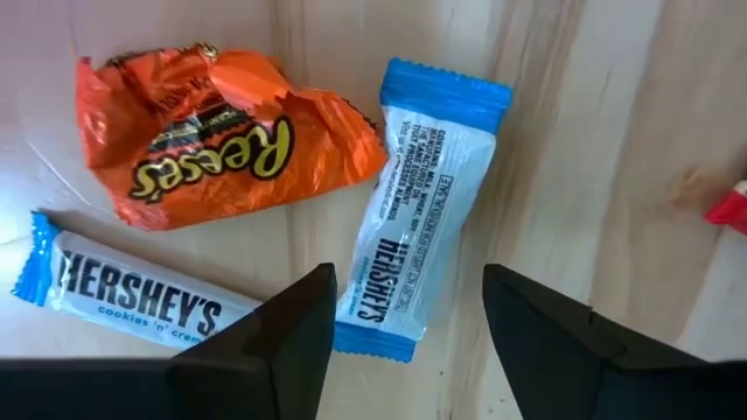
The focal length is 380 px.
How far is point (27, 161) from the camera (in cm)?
11.3
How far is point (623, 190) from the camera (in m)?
0.116
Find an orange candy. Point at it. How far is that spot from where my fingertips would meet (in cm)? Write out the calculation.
Where the fingertips would meet: pixel (411, 279), depth ≈ 11.0 cm
Orange candy: pixel (214, 145), depth ≈ 9.4 cm
Forward = object depth − fingertip depth = 9.4 − 11.0 = -1.6 cm
Right of the fingertips ≈ -5.1 cm
Down from the fingertips ≈ -3.6 cm
Total distance = √(forward² + right² + down²) = √((-1.6)² + (-5.1)² + (-3.6)²) = 6.4 cm
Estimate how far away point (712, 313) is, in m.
0.135
